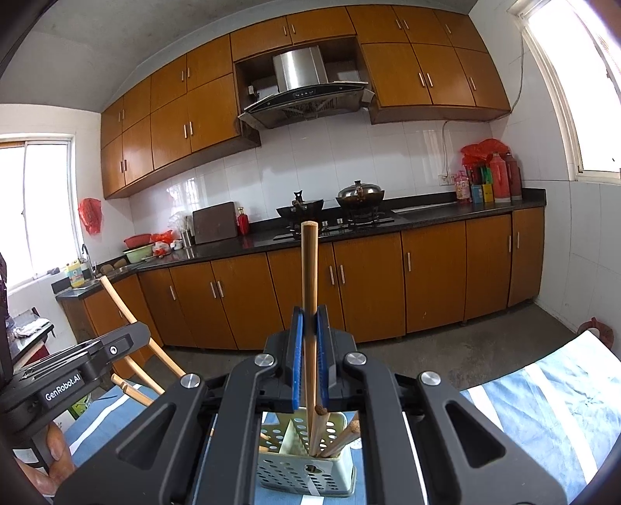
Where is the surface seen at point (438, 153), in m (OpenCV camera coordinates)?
(1.009, -0.782, 1.582)

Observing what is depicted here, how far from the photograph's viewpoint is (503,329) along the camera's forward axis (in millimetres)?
1130

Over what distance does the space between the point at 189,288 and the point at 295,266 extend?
766 mm

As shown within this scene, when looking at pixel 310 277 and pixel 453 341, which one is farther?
pixel 453 341

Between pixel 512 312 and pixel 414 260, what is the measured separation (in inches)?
38.93

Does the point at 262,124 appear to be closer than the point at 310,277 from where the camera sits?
No

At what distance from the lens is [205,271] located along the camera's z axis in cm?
142.2

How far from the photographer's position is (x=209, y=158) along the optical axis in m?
1.728

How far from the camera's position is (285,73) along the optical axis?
1307mm

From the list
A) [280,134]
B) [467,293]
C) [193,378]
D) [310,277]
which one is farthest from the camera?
[280,134]

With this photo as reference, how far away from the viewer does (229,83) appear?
130.8 cm

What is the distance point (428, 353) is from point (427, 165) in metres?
1.354

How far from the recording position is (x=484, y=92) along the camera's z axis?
108.3cm

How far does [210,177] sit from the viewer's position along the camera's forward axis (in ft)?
6.146

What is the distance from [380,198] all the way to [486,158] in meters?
0.915

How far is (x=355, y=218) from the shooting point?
4.797 feet

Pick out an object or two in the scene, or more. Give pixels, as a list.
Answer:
- blue striped cloth [543,408]

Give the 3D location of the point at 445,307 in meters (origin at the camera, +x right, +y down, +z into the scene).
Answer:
(0.842, 0.339, 1.297)
